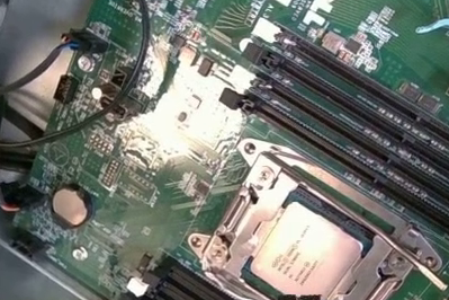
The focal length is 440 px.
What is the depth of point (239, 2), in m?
0.184
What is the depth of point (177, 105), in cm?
20.2
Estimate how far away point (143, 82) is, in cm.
20.3
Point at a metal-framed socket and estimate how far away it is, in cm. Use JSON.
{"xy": [242, 193], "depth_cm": 19.9}
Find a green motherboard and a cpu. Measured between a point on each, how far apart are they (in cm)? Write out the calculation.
Green motherboard: pixel (377, 21), depth ≈ 17.3 cm
Cpu: pixel (304, 247), depth ≈ 19.6 cm
Offset across the image ≈ 9.6 cm
Depth offset = 19.6 - 17.3 = 2.3 cm
Straight-line distance = √(offset across the image² + depth offset²) = √(9.6² + 2.3²) = 9.9 cm
